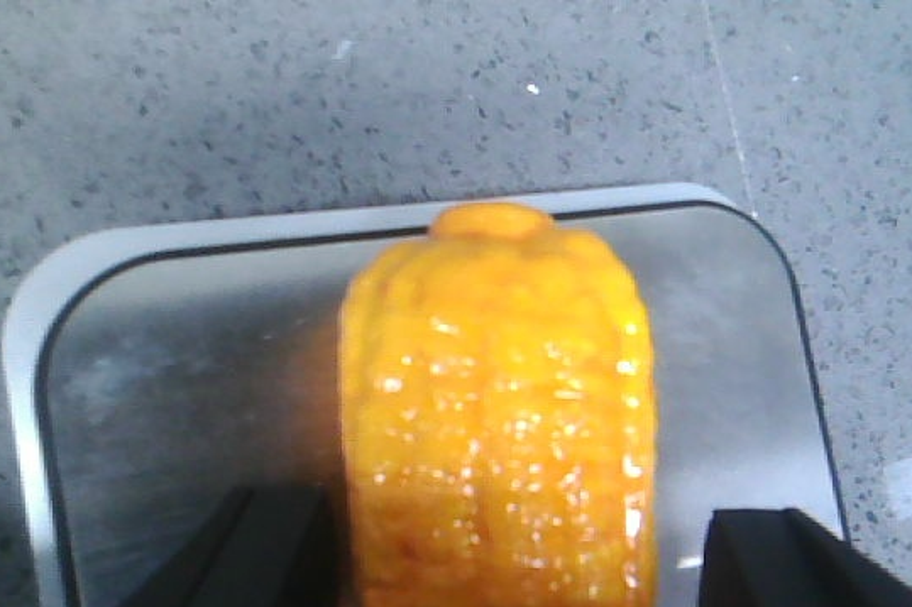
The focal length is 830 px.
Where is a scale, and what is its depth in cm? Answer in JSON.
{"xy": [170, 350], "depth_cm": 12.5}
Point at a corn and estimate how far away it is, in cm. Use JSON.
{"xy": [496, 355], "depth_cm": 10.0}
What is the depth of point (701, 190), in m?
0.205
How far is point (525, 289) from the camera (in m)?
0.103
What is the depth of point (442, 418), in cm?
10.0
